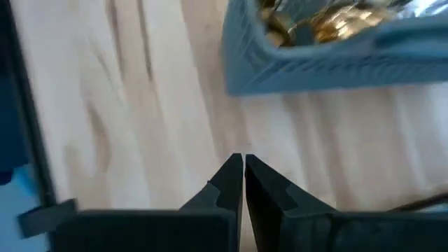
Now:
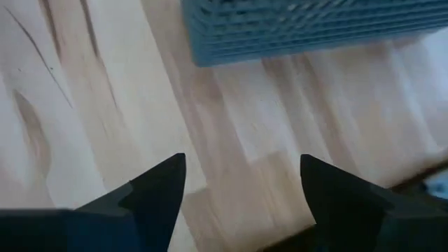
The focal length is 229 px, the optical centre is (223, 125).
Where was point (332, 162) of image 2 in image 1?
[330, 186]
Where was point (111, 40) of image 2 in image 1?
[163, 68]
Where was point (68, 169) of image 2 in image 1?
[121, 167]
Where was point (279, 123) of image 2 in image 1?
[290, 149]
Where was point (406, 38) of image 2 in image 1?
[412, 85]
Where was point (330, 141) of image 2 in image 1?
[330, 168]
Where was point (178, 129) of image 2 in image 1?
[208, 145]
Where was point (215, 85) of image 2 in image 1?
[241, 111]
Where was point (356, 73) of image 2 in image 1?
[362, 112]
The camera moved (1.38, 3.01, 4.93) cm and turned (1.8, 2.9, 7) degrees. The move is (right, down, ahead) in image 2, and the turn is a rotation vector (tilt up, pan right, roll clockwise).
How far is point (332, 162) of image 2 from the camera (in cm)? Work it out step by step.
In image 1: (330, 186)
Lens distortion: small
With the camera's turn undone = (330, 186) rotated by (-1.8, -2.9, -7) degrees = (324, 180)
Parallax in y = 180 - 162 = 18 px
Pixels from centre = 180 - 125 = 55 px
Depth = (focal length * move down - pixels from centre * move ahead) / parallax = (229 * 3.01 - 55 * 4.93) / 18 = (689.29 - 271.15) / 18 = 418.14 / 18 = 23.2 cm
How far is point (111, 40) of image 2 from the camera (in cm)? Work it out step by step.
In image 1: (163, 68)
Lens distortion: small
With the camera's turn undone = (163, 68) rotated by (-1.8, -2.9, -7) degrees = (145, 83)
Parallax in y = 83 - 40 = 43 px
Pixels from centre = 83 - 125 = -42 px
Depth = (focal length * move down - pixels from centre * move ahead) / parallax = (229 * 3.01 - (-42) * 4.93) / 43 = (689.29 - (-207.06)) / 43 = 896.35 / 43 = 20.8 cm
